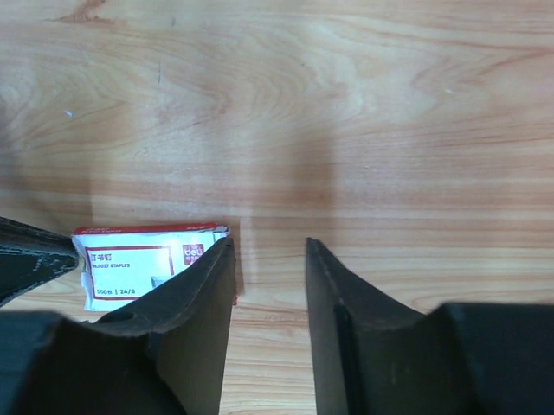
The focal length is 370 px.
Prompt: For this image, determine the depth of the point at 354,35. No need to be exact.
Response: roughly 15 centimeters

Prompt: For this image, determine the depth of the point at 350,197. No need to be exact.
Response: roughly 17 centimeters

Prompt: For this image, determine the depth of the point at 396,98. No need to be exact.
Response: roughly 16 centimeters

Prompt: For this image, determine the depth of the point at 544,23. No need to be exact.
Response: roughly 14 centimeters

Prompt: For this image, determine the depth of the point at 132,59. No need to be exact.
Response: roughly 16 centimeters

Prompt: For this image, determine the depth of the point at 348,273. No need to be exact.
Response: roughly 10 centimeters

